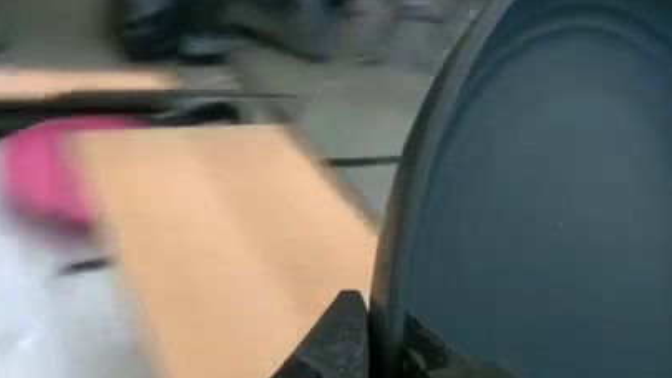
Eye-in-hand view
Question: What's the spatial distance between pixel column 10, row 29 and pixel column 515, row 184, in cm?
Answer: 277.6 cm.

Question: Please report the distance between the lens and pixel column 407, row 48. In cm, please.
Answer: 363.9 cm.

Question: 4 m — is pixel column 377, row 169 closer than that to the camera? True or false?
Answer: True.

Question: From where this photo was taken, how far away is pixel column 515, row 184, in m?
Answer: 0.137 m.

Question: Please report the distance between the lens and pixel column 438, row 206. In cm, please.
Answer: 12.3 cm.

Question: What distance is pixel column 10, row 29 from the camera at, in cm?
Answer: 236.3 cm.

